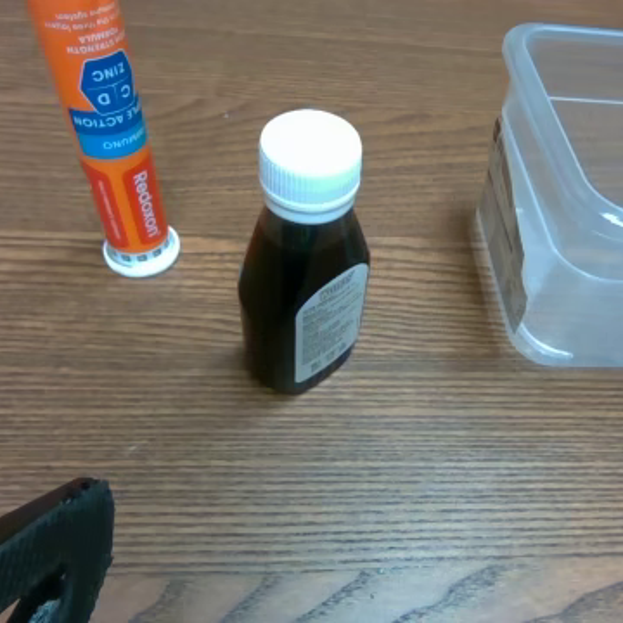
Operator: If the robot turned its wrist camera as little as possible so that the orange tube ended up dead centre, would it turn left or right?
Robot: Left
Operator: If the image were mirrored left-to-right, which side would the white cap @ (310, 146) be on relative to the orange tube, right or left?
Robot: Left
